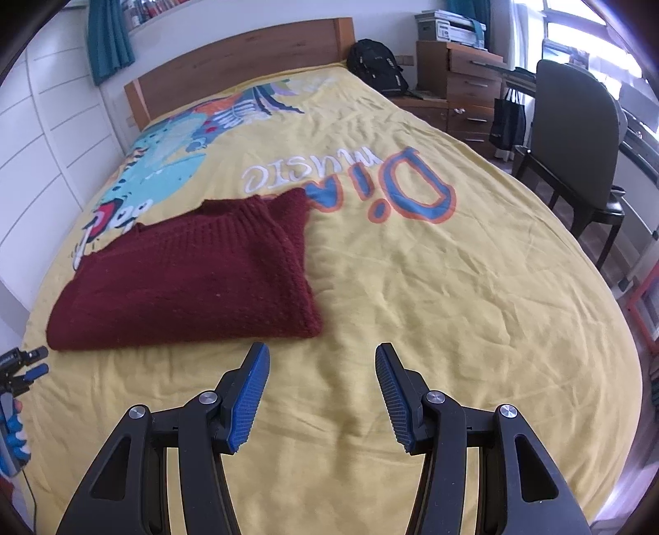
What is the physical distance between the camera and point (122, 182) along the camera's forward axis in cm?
68.6

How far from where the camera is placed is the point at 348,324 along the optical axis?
0.24 m

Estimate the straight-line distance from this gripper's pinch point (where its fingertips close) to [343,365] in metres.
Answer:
0.09

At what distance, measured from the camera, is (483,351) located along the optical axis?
7.87 inches

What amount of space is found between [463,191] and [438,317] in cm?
25.8

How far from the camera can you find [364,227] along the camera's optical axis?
1.043 ft

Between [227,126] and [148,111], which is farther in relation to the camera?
[148,111]

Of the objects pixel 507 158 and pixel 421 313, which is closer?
pixel 421 313

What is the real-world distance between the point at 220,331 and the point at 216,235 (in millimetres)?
135

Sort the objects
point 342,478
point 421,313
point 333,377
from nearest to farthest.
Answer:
1. point 342,478
2. point 333,377
3. point 421,313

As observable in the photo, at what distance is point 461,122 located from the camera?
124.4 centimetres

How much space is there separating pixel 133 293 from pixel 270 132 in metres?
0.61

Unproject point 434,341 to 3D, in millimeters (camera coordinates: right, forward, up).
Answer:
(102, 215, -56)

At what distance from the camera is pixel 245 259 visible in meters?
0.27

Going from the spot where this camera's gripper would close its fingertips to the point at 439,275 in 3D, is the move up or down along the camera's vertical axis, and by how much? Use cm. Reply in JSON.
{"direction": "up", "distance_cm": 4.3}

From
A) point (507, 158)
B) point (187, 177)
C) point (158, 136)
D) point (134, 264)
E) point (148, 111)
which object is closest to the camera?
point (134, 264)

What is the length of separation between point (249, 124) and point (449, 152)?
69.4 centimetres

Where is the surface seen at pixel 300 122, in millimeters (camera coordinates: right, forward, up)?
(-76, 687, 500)

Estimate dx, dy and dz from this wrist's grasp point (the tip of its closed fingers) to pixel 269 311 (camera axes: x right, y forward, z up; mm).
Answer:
(-50, 97, 8)

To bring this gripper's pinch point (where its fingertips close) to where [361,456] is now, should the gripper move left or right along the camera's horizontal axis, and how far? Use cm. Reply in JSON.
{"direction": "right", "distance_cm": 2.9}

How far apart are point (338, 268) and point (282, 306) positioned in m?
0.08

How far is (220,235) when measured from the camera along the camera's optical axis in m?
0.30

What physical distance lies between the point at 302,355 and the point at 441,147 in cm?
54.7

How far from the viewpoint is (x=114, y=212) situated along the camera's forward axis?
52.6 cm

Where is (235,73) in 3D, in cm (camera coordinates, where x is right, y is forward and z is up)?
(-55.8, 112.4, 130.4)

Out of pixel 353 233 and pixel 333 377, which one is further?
pixel 353 233

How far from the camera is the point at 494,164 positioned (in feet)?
4.57
